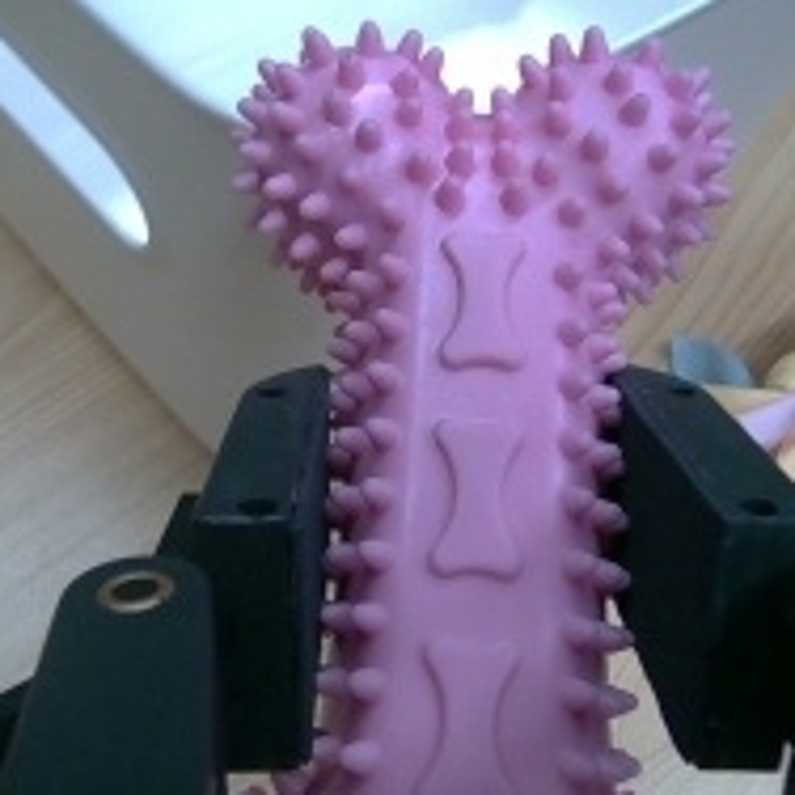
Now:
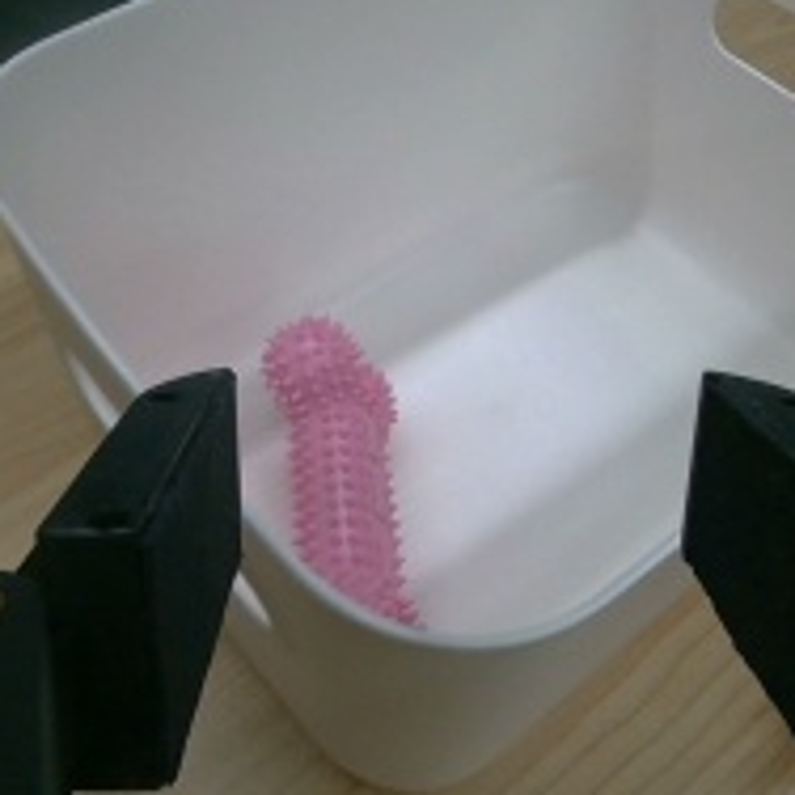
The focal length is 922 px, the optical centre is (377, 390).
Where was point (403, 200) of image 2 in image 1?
out of view
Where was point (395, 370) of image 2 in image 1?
hidden
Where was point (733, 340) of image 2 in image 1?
hidden
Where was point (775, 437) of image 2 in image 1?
on the gripper
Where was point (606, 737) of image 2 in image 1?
hidden
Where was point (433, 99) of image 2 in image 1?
out of view
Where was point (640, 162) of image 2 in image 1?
out of view
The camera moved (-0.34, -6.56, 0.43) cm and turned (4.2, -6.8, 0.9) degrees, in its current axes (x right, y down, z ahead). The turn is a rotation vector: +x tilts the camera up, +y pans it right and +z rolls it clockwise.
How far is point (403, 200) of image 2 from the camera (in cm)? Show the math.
Match in image 1: out of view, so can't triangulate
Depth: about 35.2 cm
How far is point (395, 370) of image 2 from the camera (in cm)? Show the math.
Match in image 1: hidden, so can't triangulate
Depth: about 34.1 cm
